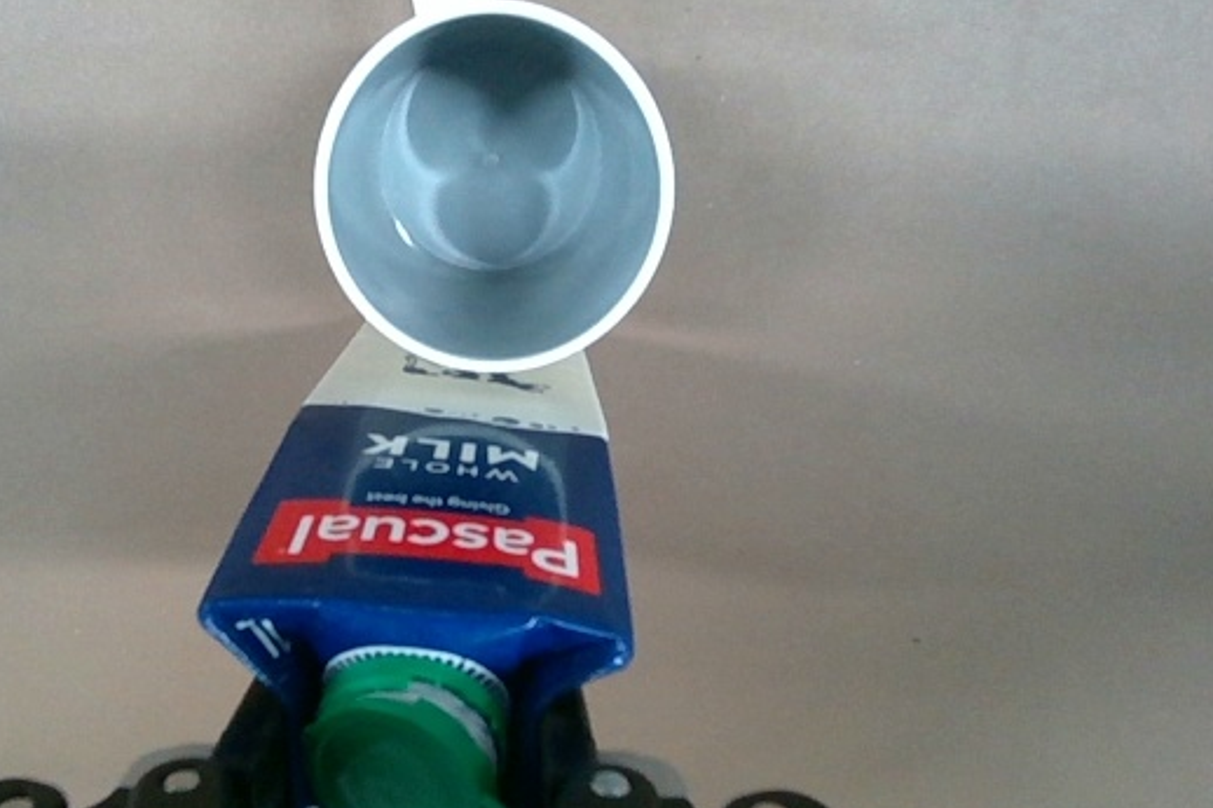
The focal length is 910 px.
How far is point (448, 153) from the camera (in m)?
0.29
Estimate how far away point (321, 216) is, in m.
0.20
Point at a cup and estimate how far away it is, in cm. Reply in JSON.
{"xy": [492, 179], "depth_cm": 29.5}
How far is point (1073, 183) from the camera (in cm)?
29.1
